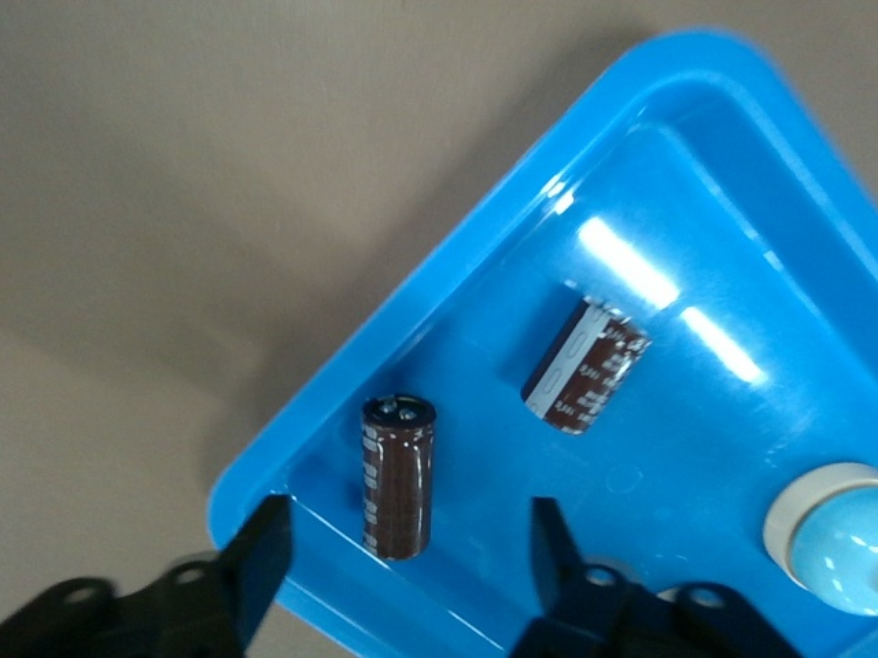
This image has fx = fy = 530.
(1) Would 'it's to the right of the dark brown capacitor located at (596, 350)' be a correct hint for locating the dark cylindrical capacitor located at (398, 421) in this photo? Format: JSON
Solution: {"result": "no"}
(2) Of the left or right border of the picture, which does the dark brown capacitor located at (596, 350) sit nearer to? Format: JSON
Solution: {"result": "right"}
